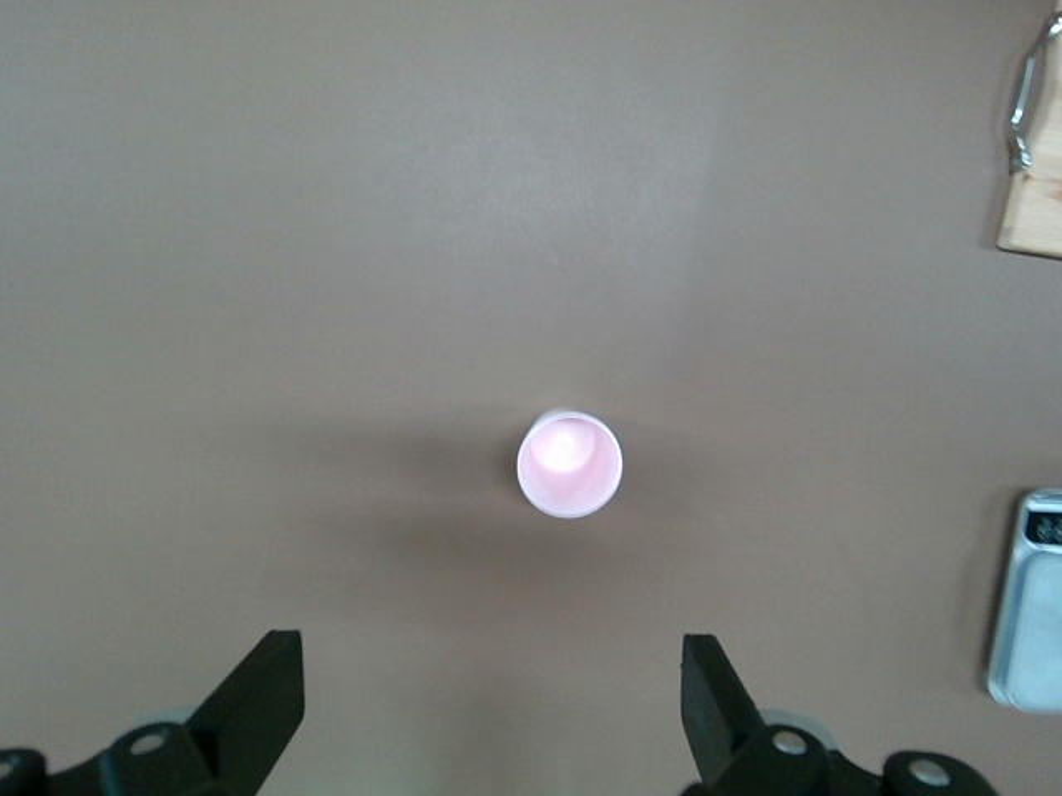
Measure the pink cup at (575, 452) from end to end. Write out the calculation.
Real size ≈ 8.7 cm
Endpoints: (546, 513), (593, 418)
Size in the image = √((593 - 546)² + (513 - 418)²) = 106 px
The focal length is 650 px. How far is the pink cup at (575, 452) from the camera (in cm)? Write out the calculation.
Distance from the camera = focal length · real size / size in the image = 650 · 8.7 / 106 = 53.3 cm
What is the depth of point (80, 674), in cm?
56.4
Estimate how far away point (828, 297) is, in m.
0.534
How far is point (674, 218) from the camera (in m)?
0.518
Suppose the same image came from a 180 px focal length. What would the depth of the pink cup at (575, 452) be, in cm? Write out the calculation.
Distance from the camera = focal length · real size / size in the image = 180 · 8.7 / 106 = 14.8 cm
